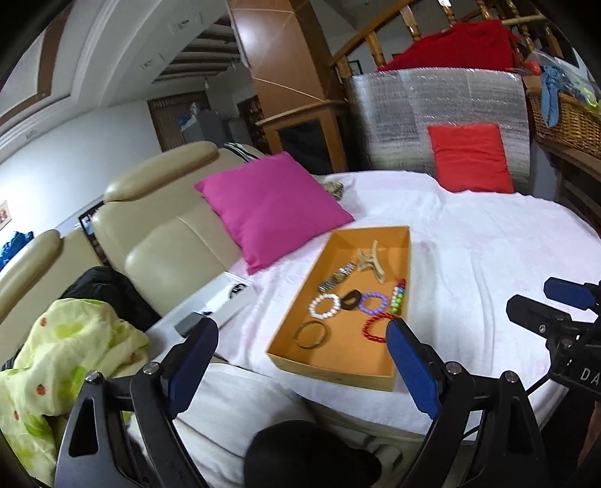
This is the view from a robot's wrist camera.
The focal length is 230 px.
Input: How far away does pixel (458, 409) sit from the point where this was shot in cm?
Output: 4.9 centimetres
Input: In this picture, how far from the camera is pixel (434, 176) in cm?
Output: 106.9 centimetres
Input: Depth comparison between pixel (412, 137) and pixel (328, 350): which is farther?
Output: pixel (412, 137)
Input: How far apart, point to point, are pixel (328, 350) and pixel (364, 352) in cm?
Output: 6.3 centimetres
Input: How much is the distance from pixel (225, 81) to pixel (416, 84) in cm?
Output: 556.3 centimetres
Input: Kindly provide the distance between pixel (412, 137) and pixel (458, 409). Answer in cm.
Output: 131.0 centimetres
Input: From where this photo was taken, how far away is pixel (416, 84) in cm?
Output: 80.6 centimetres
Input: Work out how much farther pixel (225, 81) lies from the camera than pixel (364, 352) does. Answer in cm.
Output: 397.7 centimetres
